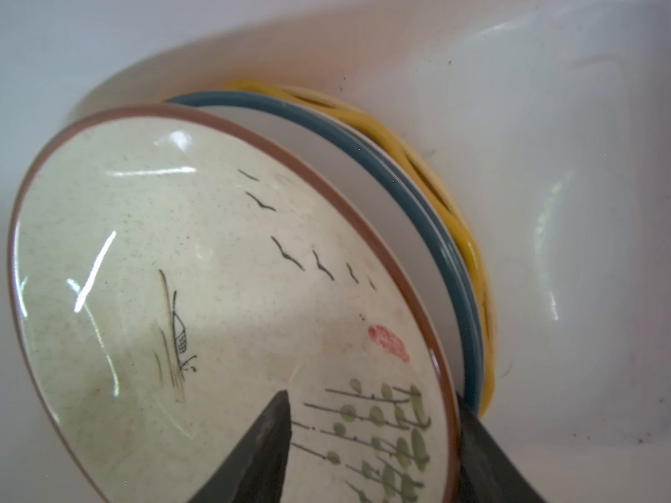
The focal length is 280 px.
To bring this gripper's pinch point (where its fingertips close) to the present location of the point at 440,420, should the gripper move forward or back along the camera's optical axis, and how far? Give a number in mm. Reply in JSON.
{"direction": "back", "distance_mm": 21}

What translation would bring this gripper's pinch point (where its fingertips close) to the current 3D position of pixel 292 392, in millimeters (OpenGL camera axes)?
(-25, -1, -15)

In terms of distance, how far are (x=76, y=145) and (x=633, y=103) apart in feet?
0.620

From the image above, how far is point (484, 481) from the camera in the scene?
0.188 ft

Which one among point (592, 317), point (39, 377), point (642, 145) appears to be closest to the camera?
point (642, 145)

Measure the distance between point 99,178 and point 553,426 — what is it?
0.219 metres

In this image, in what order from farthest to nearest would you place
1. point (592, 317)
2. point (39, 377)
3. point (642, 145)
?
1. point (39, 377)
2. point (592, 317)
3. point (642, 145)

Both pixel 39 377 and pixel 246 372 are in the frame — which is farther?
pixel 39 377

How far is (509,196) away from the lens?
0.357 ft

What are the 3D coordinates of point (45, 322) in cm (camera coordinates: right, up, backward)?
(-12.8, -2.9, -14.1)

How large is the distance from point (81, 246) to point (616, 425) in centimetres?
24.6

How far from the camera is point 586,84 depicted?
0.294 feet

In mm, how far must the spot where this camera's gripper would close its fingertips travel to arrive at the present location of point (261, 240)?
61

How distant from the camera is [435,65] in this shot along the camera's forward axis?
0.337 feet

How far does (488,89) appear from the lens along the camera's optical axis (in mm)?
100

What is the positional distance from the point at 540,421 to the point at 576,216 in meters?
0.098

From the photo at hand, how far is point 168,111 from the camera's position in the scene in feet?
0.272

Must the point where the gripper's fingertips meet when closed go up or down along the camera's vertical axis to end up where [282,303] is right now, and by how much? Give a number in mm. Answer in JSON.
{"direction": "up", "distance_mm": 31}

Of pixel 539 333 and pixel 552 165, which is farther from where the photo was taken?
pixel 539 333

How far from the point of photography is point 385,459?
9.1 cm

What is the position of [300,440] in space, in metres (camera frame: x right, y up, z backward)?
(-0.012, -0.067, -0.111)

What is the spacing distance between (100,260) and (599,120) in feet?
0.663

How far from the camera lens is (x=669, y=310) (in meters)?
0.098

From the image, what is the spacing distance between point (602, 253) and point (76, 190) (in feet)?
0.665

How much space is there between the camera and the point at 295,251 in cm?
8.9

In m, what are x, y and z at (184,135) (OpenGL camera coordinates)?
(-0.043, 0.031, -0.085)

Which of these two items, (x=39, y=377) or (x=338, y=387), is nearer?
(x=338, y=387)
